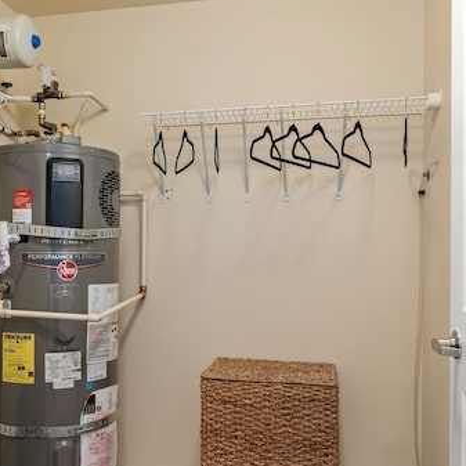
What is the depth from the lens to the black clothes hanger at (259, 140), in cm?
244.3
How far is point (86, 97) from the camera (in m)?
2.558
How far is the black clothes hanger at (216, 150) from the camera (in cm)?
253.1
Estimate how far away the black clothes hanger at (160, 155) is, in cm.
259.4
